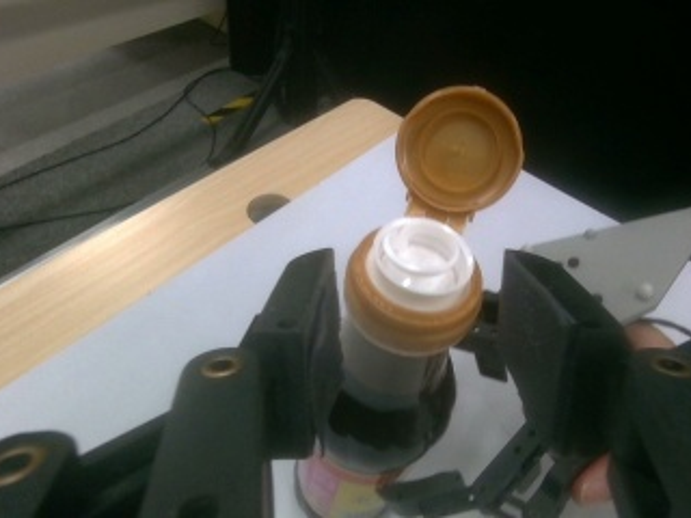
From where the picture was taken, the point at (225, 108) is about 1.73 meters away.
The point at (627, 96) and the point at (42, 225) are 1.43 meters apart.
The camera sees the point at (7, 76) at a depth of 1.30 meters.
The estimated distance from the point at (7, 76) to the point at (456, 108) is 1.55 meters.
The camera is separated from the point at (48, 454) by 0.06 meters.
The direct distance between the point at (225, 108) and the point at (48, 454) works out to 1.81 meters.
